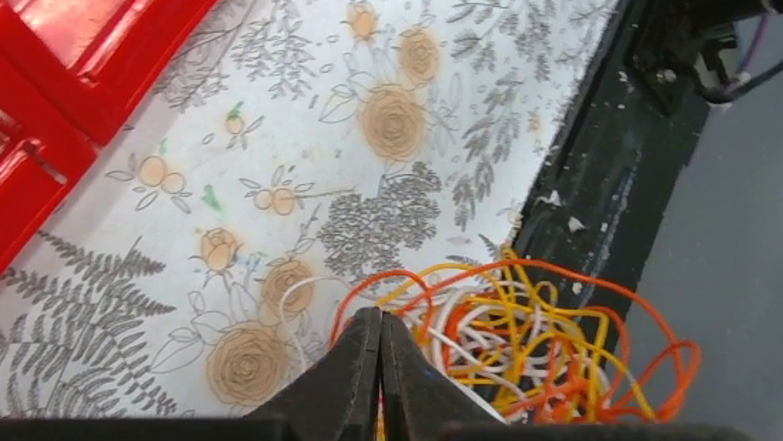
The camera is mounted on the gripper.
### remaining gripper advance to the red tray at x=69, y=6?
Approx. 129 mm

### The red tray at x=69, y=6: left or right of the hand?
Left

